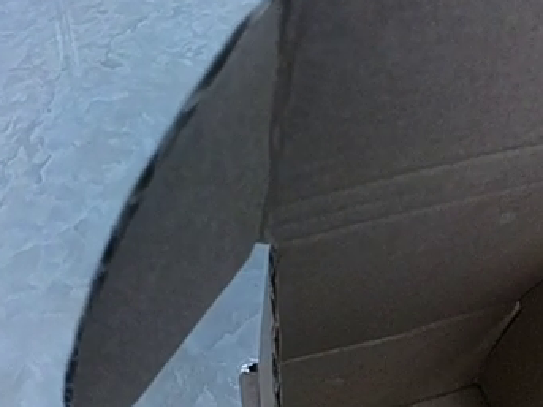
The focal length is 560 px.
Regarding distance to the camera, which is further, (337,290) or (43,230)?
(43,230)

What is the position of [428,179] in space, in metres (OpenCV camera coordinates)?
(0.027, -0.004, 0.093)

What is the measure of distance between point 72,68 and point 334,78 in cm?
42.4

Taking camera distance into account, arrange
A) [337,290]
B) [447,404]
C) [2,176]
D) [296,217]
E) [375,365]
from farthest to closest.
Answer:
[2,176] > [447,404] > [375,365] > [337,290] > [296,217]

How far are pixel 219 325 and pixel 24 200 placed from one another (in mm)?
153

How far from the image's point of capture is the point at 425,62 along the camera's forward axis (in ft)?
0.22

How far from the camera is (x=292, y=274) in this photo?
113mm

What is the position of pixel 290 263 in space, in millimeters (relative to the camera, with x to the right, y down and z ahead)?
(4, 12, 108)

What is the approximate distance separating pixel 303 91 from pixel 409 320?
11.3cm

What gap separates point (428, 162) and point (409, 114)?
1.4cm

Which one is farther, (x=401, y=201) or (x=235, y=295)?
(x=235, y=295)

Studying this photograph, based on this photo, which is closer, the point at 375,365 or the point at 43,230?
the point at 375,365

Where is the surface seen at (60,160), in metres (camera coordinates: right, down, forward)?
(-0.140, -0.027, 0.355)

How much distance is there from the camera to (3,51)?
46.6 centimetres

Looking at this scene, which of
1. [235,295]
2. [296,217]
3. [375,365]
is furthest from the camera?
[235,295]

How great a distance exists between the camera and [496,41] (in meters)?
0.07

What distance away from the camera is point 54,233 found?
30.6 cm

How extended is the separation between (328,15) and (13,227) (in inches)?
11.75

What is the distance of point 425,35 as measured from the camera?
64 millimetres

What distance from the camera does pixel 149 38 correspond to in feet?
1.57

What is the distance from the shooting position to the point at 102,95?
0.41 metres

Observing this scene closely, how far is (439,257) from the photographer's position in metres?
0.12

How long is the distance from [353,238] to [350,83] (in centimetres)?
4.3
